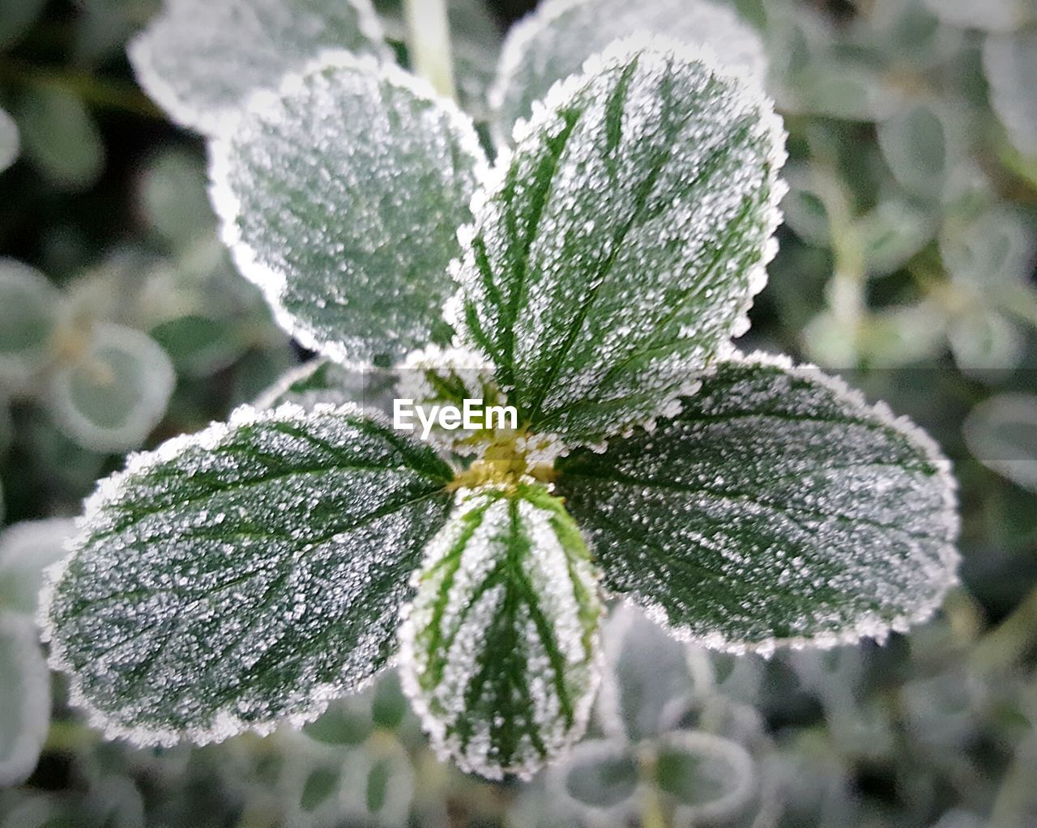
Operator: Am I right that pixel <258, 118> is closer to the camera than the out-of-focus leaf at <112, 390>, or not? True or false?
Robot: True.
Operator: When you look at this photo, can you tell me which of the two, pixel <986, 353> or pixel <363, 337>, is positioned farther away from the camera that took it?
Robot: Comparing how far pixel <986, 353> and pixel <363, 337> are from the camera, the farther is pixel <986, 353>.
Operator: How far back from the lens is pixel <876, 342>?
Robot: Pixel <876, 342> sits 12 centimetres from the camera.
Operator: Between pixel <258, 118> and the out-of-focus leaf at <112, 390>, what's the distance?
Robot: The straight-line distance between pixel <258, 118> and the out-of-focus leaf at <112, 390> is 5 centimetres.
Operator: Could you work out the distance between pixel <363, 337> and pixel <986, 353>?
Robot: Taking depth into account, pixel <363, 337> and pixel <986, 353> are 8 centimetres apart.
